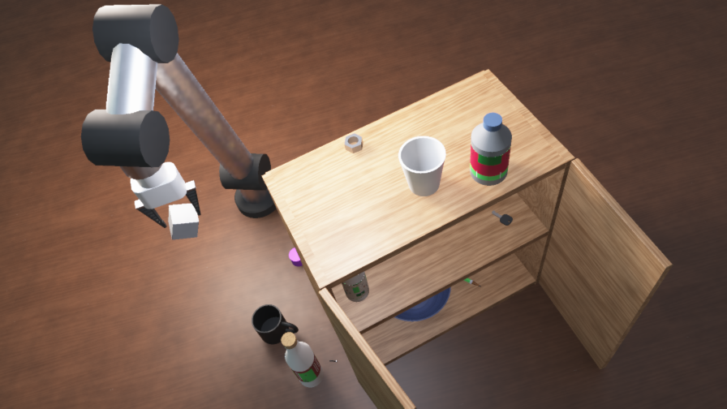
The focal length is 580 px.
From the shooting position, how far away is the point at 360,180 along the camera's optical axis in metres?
1.06

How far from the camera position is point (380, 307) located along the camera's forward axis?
1.17 m

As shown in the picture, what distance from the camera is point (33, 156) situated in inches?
75.09

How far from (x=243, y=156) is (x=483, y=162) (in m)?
0.70

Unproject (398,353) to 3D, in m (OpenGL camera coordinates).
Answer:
(0.083, -0.349, -1.357)

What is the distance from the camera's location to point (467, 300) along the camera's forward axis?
1.41 m

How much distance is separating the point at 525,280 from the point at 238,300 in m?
0.73

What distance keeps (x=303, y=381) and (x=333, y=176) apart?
1.711 ft

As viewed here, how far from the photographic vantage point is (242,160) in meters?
1.46

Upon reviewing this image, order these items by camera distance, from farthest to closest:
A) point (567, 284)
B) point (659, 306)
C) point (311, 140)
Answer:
1. point (311, 140)
2. point (659, 306)
3. point (567, 284)

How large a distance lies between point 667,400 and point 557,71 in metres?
1.02

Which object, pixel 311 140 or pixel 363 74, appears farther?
pixel 363 74

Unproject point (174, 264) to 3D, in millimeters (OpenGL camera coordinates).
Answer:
(-521, -165, -1599)

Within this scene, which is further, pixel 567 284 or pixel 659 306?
pixel 659 306

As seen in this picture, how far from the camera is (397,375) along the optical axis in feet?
4.42

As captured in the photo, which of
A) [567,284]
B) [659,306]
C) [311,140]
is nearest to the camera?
[567,284]

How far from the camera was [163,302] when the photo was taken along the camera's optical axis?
60.48 inches

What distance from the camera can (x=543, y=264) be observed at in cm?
135.5

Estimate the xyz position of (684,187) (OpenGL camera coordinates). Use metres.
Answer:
(0.847, 0.046, -1.527)

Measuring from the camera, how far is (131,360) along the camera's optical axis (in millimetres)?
1455

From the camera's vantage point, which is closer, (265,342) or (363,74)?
(265,342)

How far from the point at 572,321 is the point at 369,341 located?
1.548ft

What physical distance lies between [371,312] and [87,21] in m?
1.84
